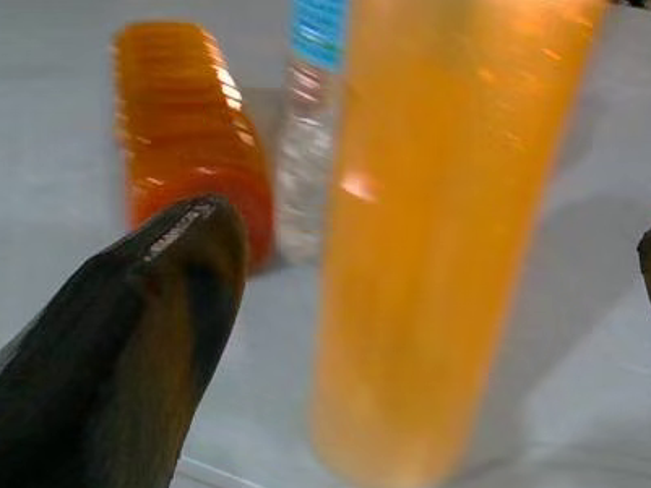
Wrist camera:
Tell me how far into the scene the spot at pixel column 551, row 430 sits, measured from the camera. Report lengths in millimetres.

214

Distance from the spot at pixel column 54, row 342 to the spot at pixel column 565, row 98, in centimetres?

10.6

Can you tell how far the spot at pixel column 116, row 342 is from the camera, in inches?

2.6

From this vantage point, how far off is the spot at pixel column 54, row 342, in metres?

0.065

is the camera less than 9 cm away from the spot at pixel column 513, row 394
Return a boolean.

false

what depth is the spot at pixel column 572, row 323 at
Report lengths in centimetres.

25.5

